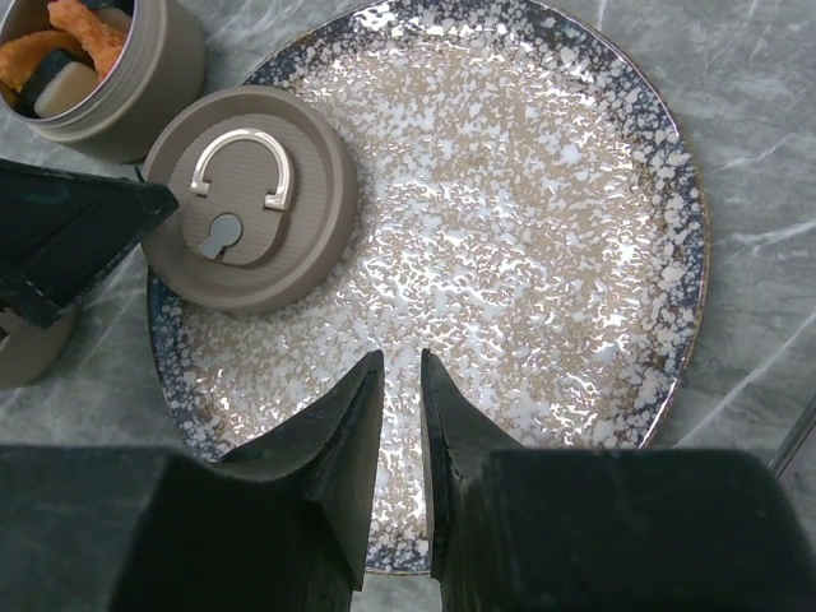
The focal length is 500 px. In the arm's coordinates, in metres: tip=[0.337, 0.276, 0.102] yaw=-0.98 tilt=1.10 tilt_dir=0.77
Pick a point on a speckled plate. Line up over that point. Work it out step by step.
Speckled plate: at (528, 241)
Going straight down, the gripper lands at: (467, 378)
Error right in the image ~ 0.029 m
Error up in the image ~ 0.060 m
Image right, in the arm's axes = (cos(yaw), sin(yaw)) = (cos(-0.98), sin(-0.98)) = (0.557, -0.830)
Image up, in the arm's axes = (-sin(yaw), cos(yaw)) = (0.830, 0.557)
Move = error right * image right + error up * image up = 0.029 * (0.557, -0.830) + 0.060 * (0.830, 0.557) = (0.066, 0.009) m
Goal = tip + move = (0.337, 0.276) + (0.066, 0.009) = (0.403, 0.285) m
Distance to move = sqrt(0.066**2 + 0.009**2) = 0.067 m
Lined up to begin with (within 0.02 m)? 0.067 >= 0.02, so no
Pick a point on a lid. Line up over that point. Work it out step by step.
Lid: at (256, 168)
Going straight down, the gripper lands at: (467, 378)
Error right in the image ~ -0.099 m
Error up in the image ~ 0.104 m
Image right, in the arm's axes = (cos(yaw), sin(yaw)) = (cos(-0.98), sin(-0.98)) = (0.557, -0.830)
Image up, in the arm's axes = (-sin(yaw), cos(yaw)) = (0.830, 0.557)
Move = error right * image right + error up * image up = -0.099 * (0.557, -0.830) + 0.104 * (0.830, 0.557) = (0.031, 0.140) m
Goal = tip + move = (0.337, 0.276) + (0.031, 0.140) = (0.368, 0.416) m
Distance to move = sqrt(0.031**2 + 0.140**2) = 0.143 m
Lined up to begin with (within 0.02 m)? 0.143 >= 0.02, so no
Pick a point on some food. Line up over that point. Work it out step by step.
Food: at (103, 41)
Going straight down, the gripper lands at: (467, 378)
Error right in the image ~ -0.194 m
Error up in the image ~ 0.188 m
Image right, in the arm's axes = (cos(yaw), sin(yaw)) = (cos(-0.98), sin(-0.98)) = (0.557, -0.830)
Image up, in the arm's axes = (-sin(yaw), cos(yaw)) = (0.830, 0.557)
Move = error right * image right + error up * image up = -0.194 * (0.557, -0.830) + 0.188 * (0.830, 0.557) = (0.048, 0.266) m
Goal = tip + move = (0.337, 0.276) + (0.048, 0.266) = (0.385, 0.542) m
Distance to move = sqrt(0.048**2 + 0.266**2) = 0.270 m
Lined up to begin with (within 0.02 m)? 0.270 >= 0.02, so no
